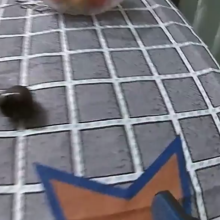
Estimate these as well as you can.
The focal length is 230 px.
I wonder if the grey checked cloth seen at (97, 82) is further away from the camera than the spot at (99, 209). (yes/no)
Yes.
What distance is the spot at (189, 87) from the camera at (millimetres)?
Estimated at 199 millimetres.
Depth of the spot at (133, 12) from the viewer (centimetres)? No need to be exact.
28 centimetres.
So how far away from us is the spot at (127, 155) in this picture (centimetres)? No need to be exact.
15 centimetres.
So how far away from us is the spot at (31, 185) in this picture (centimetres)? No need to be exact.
Somewhere near 13 centimetres.
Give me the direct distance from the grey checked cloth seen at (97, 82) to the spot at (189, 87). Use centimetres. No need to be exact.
It comes to 8 centimetres.
